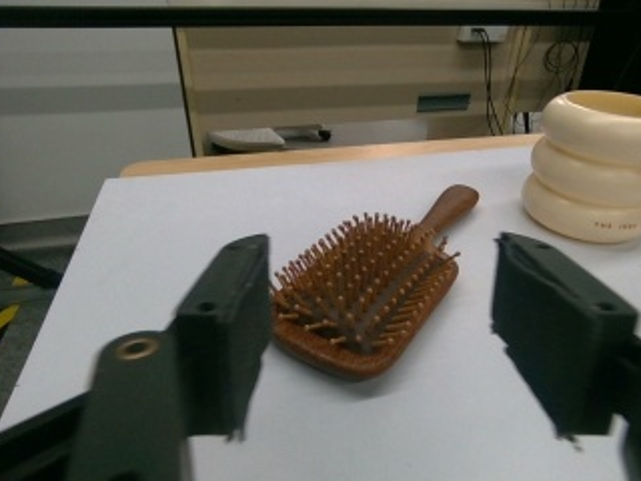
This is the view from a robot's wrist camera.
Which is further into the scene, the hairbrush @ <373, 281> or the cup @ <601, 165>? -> The cup.
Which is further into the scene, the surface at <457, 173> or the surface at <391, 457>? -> The surface at <457, 173>.
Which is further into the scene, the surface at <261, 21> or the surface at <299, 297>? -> The surface at <261, 21>.
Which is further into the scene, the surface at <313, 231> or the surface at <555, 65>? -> The surface at <555, 65>.
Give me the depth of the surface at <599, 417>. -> 0.072 meters.
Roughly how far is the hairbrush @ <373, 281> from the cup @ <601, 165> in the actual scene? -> 0.199 meters.
